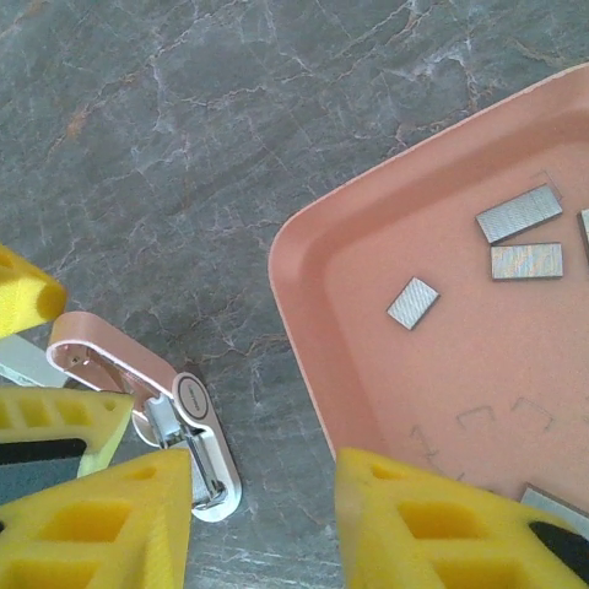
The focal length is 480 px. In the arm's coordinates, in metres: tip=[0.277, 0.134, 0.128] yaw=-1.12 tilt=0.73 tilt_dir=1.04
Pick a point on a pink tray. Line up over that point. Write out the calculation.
Pink tray: at (454, 369)
Going straight down, the gripper lands at: (388, 411)
Offset right in the image ≈ 0.026 m
Offset up in the image ≈ 0.016 m
Image right, in the arm's axes = (cos(yaw), sin(yaw)) = (cos(-1.12), sin(-1.12)) = (0.436, -0.900)
Image up, in the arm's axes = (-sin(yaw), cos(yaw)) = (0.900, 0.436)
Move = offset right × image right + offset up × image up = 0.026 × (0.436, -0.900) + 0.016 × (0.900, 0.436) = (0.026, -0.016) m
Target = tip + move = (0.277, 0.134) + (0.026, -0.016) = (0.303, 0.118) m
Distance to move = √(0.026² + (-0.016)²) = 0.031 m
Lined up before the move (within 0.02 m)? 0.031 ≥ 0.02, so no
